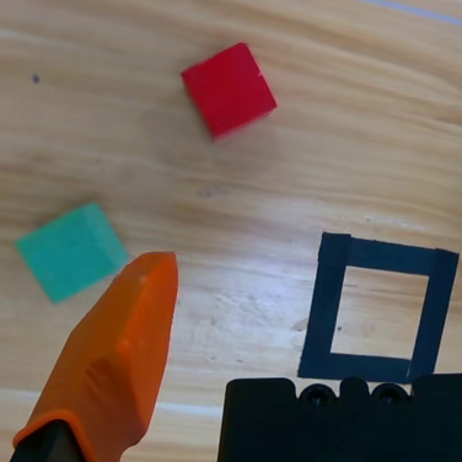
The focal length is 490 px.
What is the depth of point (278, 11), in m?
0.303
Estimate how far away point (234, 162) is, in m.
0.310
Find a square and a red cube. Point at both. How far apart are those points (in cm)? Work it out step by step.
Square: at (78, 250), depth ≈ 26.2 cm
Red cube: at (227, 87), depth ≈ 26.5 cm
Gap in the image plane ≈ 12.0 cm
Depth gap = 26.5 - 26.2 = 0.3 cm
Total distance = √(gap in the image plane² + depth gap²) = √(12.0² + 0.3²) = 12.0 cm
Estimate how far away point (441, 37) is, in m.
0.323
